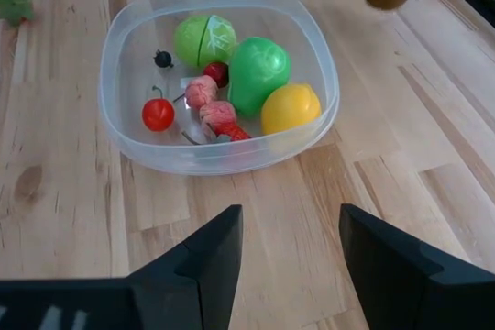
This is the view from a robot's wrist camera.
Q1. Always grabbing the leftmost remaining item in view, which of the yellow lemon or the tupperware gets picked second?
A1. The yellow lemon.

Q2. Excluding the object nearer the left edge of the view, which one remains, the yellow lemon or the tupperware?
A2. The yellow lemon.

